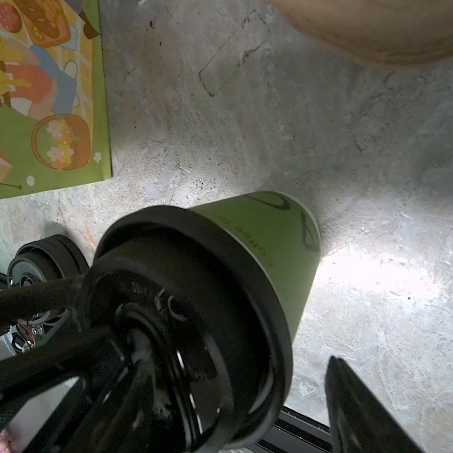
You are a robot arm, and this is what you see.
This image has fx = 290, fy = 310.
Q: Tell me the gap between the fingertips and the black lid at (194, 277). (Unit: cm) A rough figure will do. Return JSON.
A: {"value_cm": 3}
